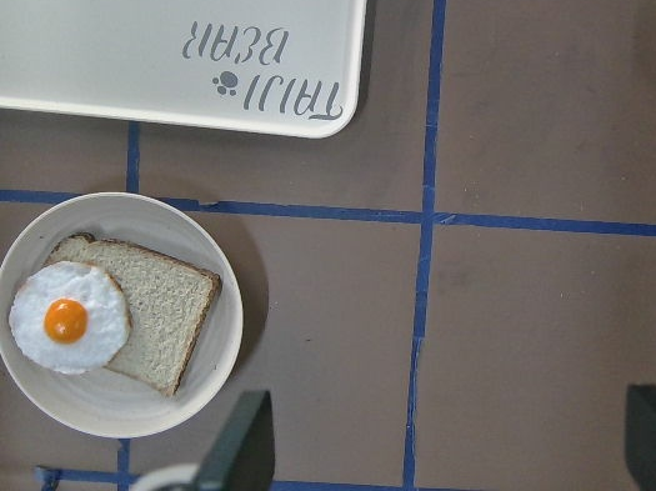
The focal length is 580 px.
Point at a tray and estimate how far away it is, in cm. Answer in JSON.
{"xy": [201, 9], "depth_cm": 46.9}
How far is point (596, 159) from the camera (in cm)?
48.2
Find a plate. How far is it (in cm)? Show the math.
Location: (101, 402)
Edge pixels: (121, 193), (121, 437)
Span in the image = 437 − 193 = 244 px
Actual span ≈ 20.0 cm
Depth = focal length × actual span ÷ span in the image = 580 × 20.0 ÷ 244 = 47.5 cm
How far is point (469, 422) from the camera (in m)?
0.496
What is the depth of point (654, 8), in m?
0.475
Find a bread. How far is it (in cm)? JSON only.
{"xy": [170, 294], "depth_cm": 46.4}
